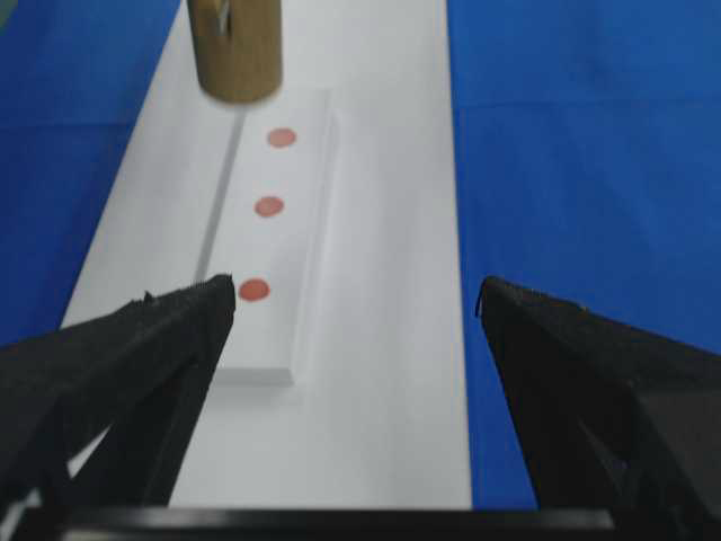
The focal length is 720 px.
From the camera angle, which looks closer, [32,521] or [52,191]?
[32,521]

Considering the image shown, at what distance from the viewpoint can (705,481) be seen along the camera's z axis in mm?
87

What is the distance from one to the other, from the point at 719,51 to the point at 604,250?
0.735 feet

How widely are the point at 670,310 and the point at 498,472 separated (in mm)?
136

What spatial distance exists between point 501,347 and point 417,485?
198mm

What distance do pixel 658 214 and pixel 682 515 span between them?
377 millimetres

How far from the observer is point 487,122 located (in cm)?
49.1

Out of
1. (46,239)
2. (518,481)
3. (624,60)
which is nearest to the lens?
(518,481)

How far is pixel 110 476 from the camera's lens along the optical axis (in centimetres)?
12.6

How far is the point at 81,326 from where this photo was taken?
4.80 inches

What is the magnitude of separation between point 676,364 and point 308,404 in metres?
0.27

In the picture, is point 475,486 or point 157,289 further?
point 157,289

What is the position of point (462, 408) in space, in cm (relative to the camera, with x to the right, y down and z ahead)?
(5.6, 6.9, 35.0)

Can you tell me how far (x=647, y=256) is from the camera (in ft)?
1.34

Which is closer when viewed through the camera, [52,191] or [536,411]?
[536,411]

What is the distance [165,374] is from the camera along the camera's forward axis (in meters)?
0.12

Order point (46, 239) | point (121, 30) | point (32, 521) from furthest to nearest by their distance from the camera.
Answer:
point (121, 30), point (46, 239), point (32, 521)

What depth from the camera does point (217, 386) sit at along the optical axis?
14.54 inches

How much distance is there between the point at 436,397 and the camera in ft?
1.17

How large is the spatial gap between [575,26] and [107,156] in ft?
1.20

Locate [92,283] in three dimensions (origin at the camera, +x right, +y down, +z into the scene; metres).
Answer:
(-0.151, 0.010, 0.422)

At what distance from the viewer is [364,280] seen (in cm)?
40.7

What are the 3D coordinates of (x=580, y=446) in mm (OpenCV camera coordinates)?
(41, 32, 128)
